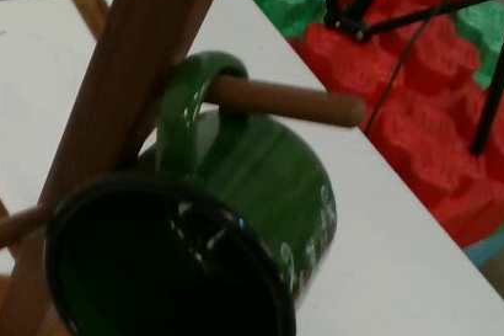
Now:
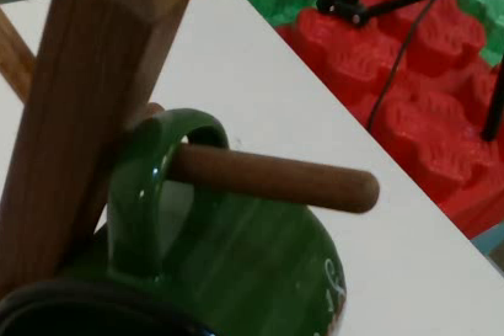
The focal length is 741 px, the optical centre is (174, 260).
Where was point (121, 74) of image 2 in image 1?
[178, 14]
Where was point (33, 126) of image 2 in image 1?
[103, 57]
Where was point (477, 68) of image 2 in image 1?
[470, 89]
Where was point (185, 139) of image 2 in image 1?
[218, 75]
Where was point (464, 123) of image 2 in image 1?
[454, 137]
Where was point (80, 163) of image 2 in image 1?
[137, 88]
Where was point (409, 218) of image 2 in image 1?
[399, 214]
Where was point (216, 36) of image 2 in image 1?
[230, 40]
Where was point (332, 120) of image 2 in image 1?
hidden
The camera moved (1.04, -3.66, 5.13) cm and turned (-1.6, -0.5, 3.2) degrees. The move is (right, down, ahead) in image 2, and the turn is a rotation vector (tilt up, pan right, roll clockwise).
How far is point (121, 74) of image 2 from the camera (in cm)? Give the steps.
Same point in image 1: (178, 14)
Lens distortion: small
Without the rotation = (178, 14) rotated by (1.6, 0.5, -3.2) degrees = (170, -9)
Parallax in y = -9 - 74 = -83 px
Pixels from centre = -9 - 260 = -269 px
Depth = (focal length · move down - pixels from centre · move ahead) / parallax = (741 · (-3.66) - (-269) · 5.13) / (-83) = (-2712.06 - (-1379.97)) / (-83) = -1332.09 / (-83) = 16.0 cm
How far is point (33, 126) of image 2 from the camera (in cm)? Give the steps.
Same point in image 1: (103, 57)
Lens distortion: small
Without the rotation = (103, 57) rotated by (1.6, 0.5, -3.2) degrees = (97, 39)
Parallax in y = 39 - 126 = -87 px
Pixels from centre = 39 - 260 = -221 px
Depth = (focal length · move down - pixels from centre · move ahead) / parallax = (741 · (-3.66) - (-221) · 5.13) / (-87) = (-2712.06 - (-1133.73)) / (-87) = -1578.33 / (-87) = 18.1 cm
